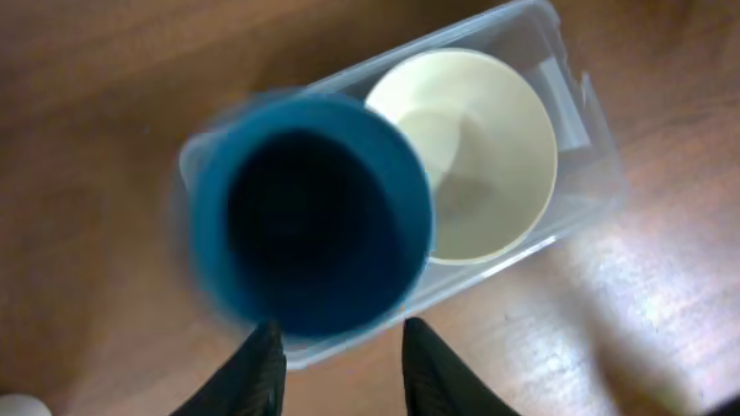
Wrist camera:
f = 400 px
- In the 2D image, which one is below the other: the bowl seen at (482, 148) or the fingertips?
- the fingertips
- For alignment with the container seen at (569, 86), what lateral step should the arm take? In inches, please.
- 7.3 in to the right
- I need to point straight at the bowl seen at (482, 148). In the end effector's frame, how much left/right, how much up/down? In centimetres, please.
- 12.7 cm to the right; 5.2 cm down
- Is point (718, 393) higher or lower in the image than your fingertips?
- lower
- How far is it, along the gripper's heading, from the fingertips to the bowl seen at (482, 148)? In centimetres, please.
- 28.8 cm
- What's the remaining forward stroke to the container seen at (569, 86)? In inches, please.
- 10.6 in
